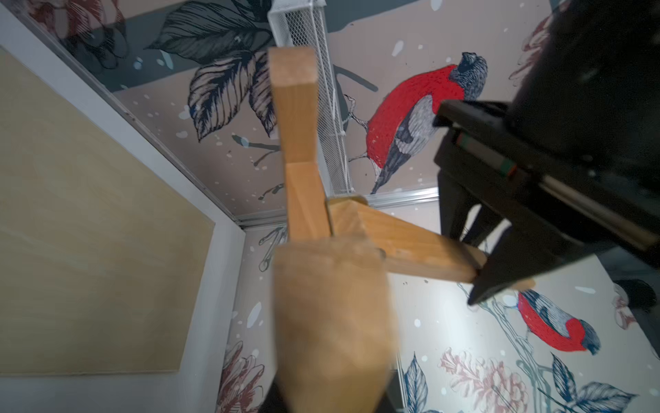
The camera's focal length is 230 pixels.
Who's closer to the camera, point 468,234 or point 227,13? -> Point 468,234 is closest.
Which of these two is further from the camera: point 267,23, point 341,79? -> Point 341,79, I'd say.
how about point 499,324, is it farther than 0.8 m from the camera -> No
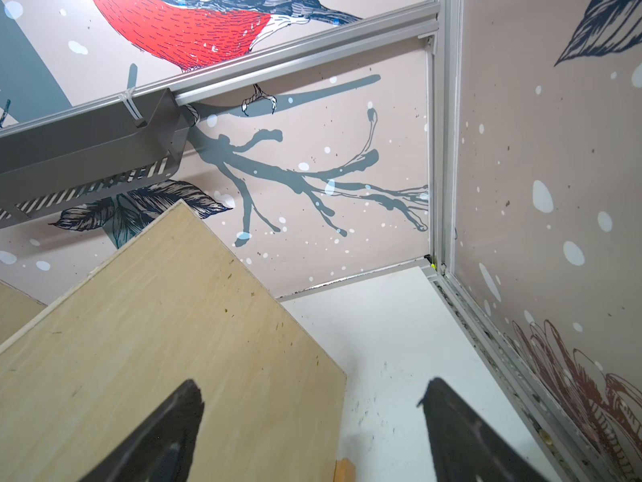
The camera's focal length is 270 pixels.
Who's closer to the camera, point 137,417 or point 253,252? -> Point 137,417 is closest.
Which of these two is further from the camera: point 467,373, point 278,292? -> Point 278,292, I'd say.
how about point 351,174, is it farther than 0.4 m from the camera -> Yes
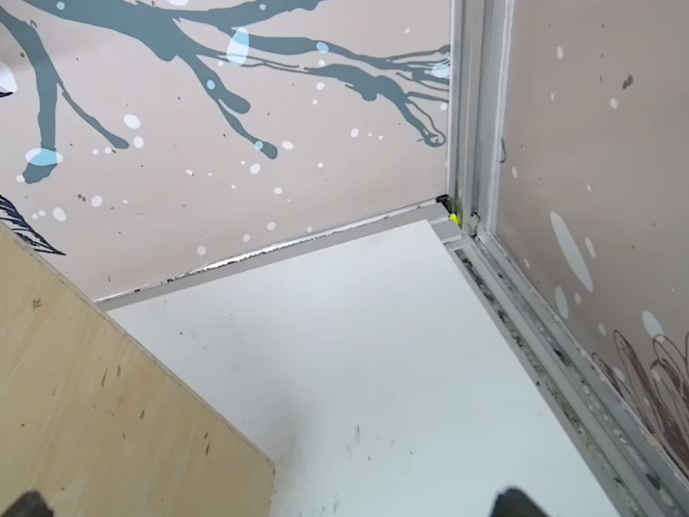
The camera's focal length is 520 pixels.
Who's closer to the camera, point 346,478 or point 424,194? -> Point 346,478 is closest.
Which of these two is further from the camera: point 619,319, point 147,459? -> Point 619,319, I'd say.
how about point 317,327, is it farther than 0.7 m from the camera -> No
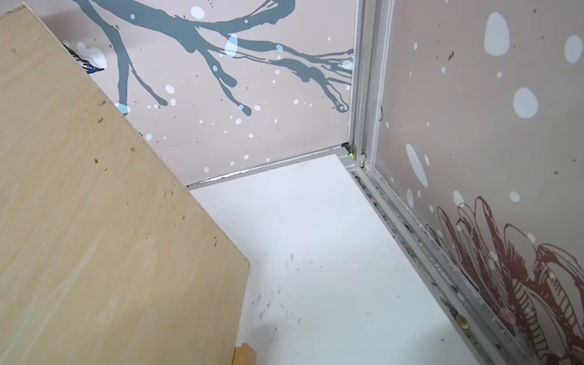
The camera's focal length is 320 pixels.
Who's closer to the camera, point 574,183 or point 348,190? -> Point 574,183 is closest.
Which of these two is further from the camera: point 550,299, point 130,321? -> Point 550,299, I'd say.
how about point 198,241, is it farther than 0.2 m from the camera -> Yes
